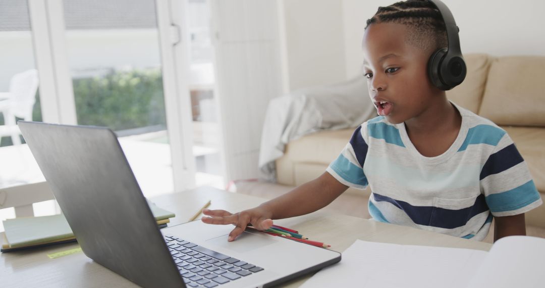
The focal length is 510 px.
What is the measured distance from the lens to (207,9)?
2.95m

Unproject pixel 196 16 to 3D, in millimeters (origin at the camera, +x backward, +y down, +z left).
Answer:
(-2932, -733, 440)

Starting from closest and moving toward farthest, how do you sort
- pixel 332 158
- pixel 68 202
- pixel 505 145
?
1. pixel 68 202
2. pixel 505 145
3. pixel 332 158

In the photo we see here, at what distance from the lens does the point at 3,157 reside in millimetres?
2439

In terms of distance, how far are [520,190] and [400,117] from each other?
222 mm

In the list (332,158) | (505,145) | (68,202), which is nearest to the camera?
(68,202)

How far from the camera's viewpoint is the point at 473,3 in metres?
2.80

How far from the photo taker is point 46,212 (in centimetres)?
256

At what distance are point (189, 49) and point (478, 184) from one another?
7.65 feet

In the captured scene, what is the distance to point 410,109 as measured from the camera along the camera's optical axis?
87 centimetres

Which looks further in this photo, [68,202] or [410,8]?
[410,8]

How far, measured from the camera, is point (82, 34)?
2.60 m

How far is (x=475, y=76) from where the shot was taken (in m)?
2.42

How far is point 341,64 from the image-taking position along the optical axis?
3.49 metres

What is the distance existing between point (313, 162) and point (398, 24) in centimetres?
166

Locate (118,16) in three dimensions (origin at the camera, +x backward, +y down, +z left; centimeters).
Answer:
(-271, -68, 82)

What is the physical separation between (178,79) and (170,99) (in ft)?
0.42

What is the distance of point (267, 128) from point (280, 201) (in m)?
1.90

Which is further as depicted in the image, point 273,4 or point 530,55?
point 273,4

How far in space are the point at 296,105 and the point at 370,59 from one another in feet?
5.65

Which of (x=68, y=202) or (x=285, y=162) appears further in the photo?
(x=285, y=162)

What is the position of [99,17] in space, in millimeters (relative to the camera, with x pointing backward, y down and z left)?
(-2646, -654, 898)

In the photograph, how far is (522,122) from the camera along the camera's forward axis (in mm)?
2234
